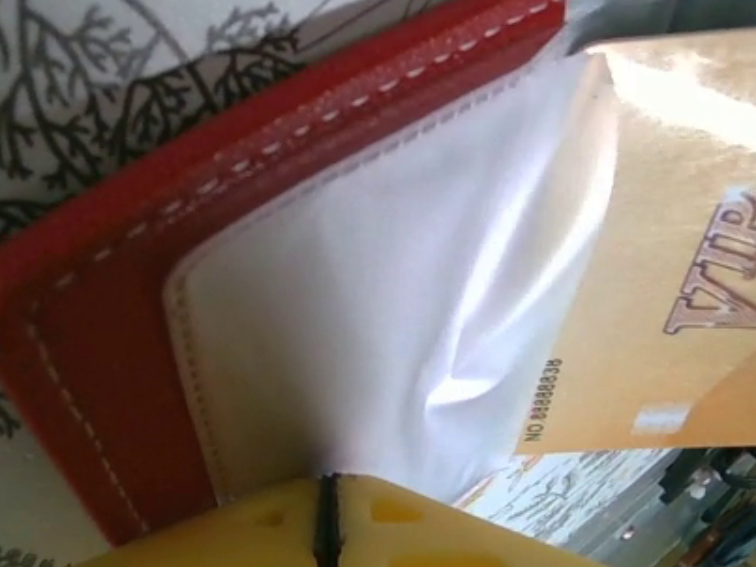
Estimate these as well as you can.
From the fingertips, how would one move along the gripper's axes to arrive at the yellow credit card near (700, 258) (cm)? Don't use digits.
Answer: Five centimetres right, then three centimetres up, then one centimetre forward.
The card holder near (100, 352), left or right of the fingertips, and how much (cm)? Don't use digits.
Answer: Two centimetres left.
